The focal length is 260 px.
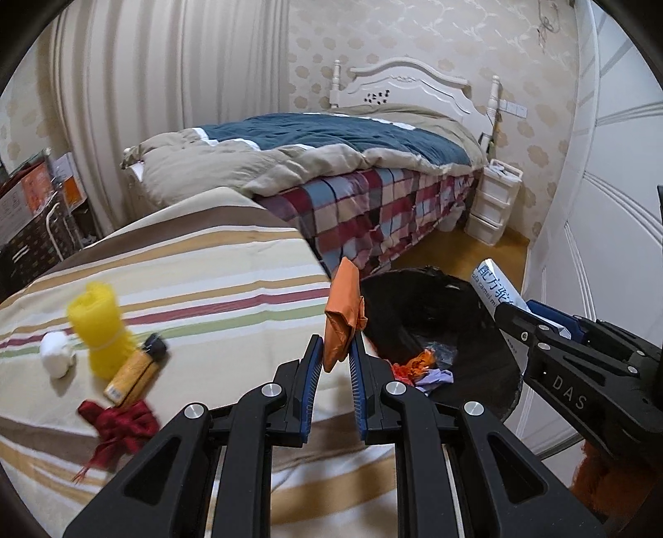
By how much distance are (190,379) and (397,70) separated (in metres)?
2.416

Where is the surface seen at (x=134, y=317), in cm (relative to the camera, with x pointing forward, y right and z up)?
(19.5, -19.9, -3.9)

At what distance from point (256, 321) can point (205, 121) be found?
207.5 centimetres

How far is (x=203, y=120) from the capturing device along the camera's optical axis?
152.2 cm

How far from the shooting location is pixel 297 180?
465 millimetres

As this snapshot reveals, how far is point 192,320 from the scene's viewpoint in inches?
7.87

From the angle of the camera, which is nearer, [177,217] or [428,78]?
[177,217]

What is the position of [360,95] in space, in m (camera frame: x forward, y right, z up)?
(1.933, 0.254, 1.715)

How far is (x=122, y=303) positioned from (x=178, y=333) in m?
0.098

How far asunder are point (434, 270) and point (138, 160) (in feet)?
3.979

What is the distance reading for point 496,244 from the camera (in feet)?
5.240

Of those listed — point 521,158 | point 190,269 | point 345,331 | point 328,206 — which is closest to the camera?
point 345,331

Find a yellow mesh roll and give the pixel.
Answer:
(100, 327)

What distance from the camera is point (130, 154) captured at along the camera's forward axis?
820mm

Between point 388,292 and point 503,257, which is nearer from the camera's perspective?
point 388,292

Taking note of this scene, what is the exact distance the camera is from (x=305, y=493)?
10.6 centimetres

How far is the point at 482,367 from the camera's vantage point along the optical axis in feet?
1.026

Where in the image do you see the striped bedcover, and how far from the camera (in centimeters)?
(187,265), 25.5 centimeters

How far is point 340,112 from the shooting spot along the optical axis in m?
1.823
